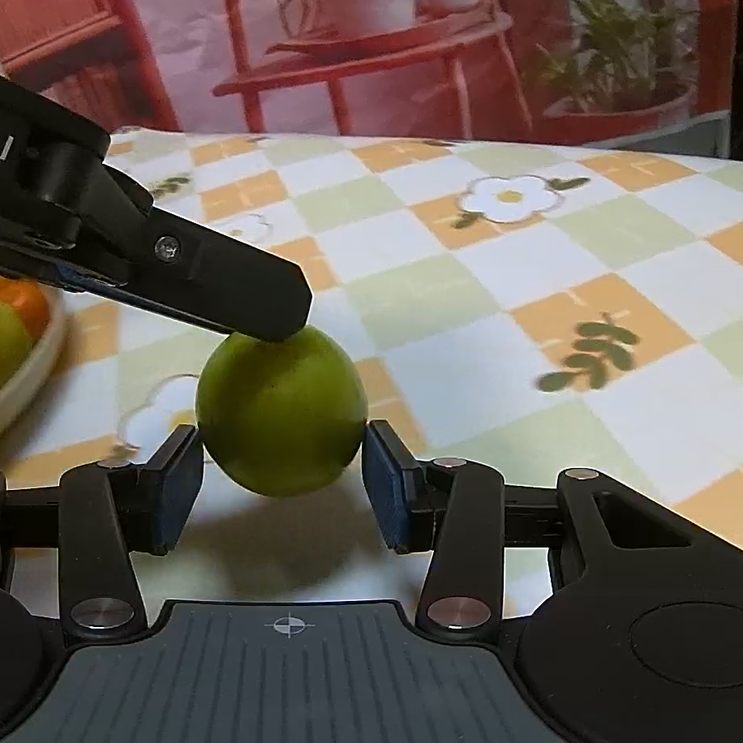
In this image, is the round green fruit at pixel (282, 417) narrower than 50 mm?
Yep
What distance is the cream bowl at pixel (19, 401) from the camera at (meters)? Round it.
I'd estimate 0.24 m.
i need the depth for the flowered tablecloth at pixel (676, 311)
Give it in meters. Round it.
The depth is 0.20 m.
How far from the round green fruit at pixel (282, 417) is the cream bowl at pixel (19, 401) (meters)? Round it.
Around 0.16 m, point to point.
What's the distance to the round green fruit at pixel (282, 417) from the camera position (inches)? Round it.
About 5 in.
